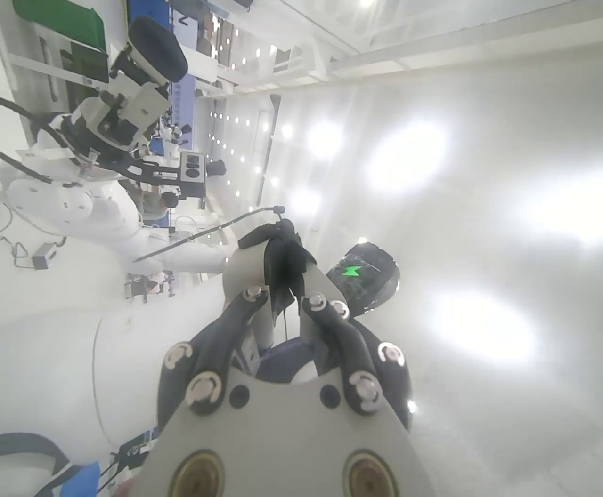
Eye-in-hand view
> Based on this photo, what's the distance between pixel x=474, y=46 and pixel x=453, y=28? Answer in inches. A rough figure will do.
approx. 22in
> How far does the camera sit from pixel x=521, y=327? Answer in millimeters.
approx. 2847mm
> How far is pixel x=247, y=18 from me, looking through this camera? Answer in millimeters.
approx. 4051mm
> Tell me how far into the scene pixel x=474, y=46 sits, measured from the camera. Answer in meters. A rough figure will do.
approx. 2.96m
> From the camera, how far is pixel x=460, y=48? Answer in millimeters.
approx. 3072mm
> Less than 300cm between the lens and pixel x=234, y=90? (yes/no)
no
